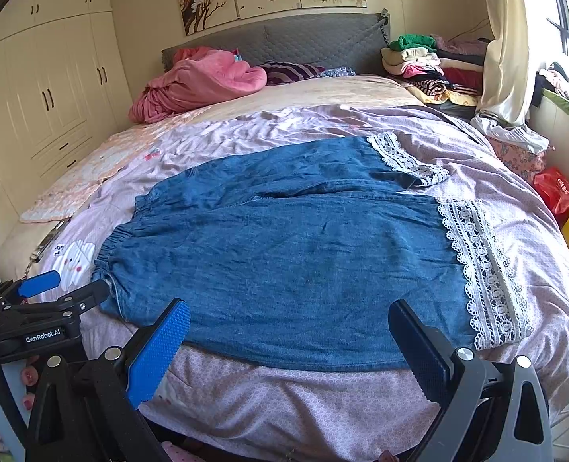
Tell me how far it is between the spot at 271,220 and the spot at 368,336. Answer in inches.
6.6 in

Please report the distance between the lens and the spot at 107,223. Answer in inches.
15.3 in

Where in the image do you see the lilac bedspread, and how far from the camera (in inches)?
292,410, 6.6 in

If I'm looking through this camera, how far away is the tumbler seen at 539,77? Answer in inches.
Not found

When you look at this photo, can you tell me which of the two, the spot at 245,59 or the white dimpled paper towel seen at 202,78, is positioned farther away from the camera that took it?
Not in this picture

